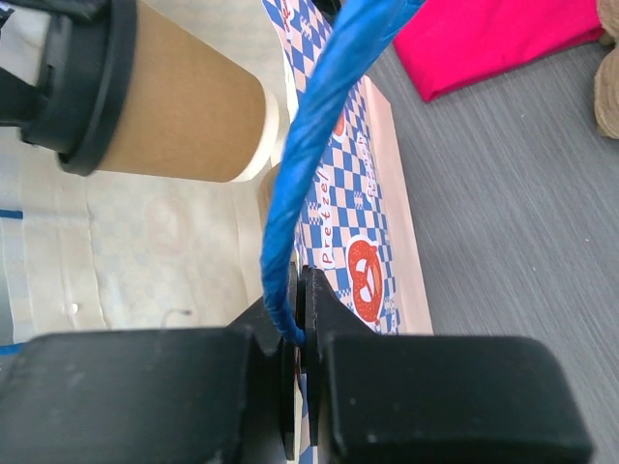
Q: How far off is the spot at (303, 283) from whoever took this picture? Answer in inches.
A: The spot at (303, 283) sits about 4.8 in away.
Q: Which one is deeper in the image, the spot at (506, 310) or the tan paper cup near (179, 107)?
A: It's the spot at (506, 310).
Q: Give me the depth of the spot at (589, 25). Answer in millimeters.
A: Depth: 401 mm.
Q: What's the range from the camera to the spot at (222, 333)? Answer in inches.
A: It's roughly 1.4 in from the lens.
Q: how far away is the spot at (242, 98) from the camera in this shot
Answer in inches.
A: The depth is 7.5 in.
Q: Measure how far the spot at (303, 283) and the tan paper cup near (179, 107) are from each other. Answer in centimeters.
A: I get 10.0 cm.
